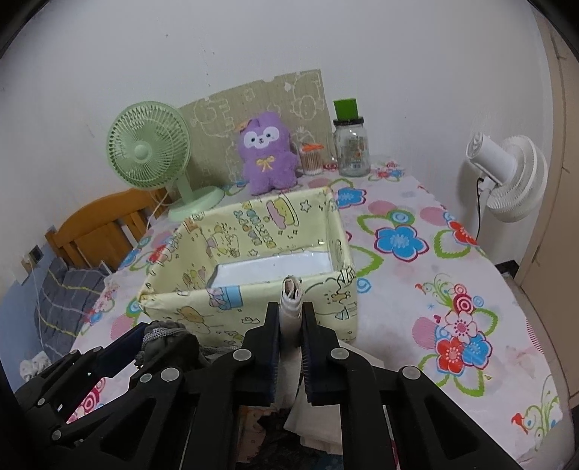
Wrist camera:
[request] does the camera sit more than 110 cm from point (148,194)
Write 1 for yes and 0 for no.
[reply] 0
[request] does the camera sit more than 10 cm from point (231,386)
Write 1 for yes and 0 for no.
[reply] 0
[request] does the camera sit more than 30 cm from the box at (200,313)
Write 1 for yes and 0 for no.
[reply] 0
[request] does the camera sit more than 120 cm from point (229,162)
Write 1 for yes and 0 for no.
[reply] 0
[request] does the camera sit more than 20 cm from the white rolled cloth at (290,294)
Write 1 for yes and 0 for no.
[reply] 0
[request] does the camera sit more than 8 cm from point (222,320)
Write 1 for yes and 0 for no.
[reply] 1
